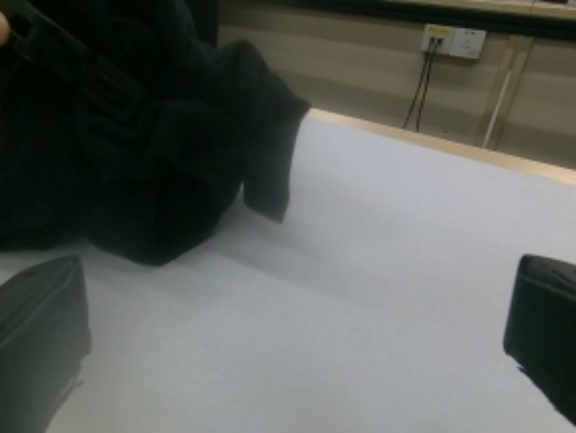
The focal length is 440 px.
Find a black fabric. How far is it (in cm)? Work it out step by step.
Position in the image: (129, 184)
Edge pixels: (1, 122), (295, 139)
Apparent span = √((295 - 1)² + (139 - 122)²) = 294 px
True span ≈ 16.0 cm
Distance = focal length · true span / apparent span = 440 · 16.0 / 294 = 23.9 cm
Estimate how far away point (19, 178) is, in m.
0.235
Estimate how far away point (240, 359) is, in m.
0.195
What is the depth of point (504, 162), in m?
0.463
